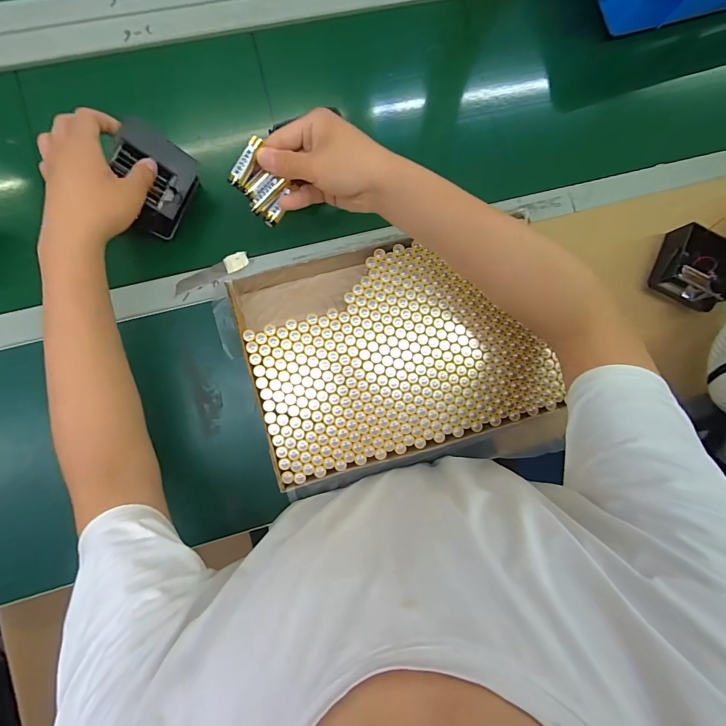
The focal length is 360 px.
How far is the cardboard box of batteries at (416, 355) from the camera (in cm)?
45.2
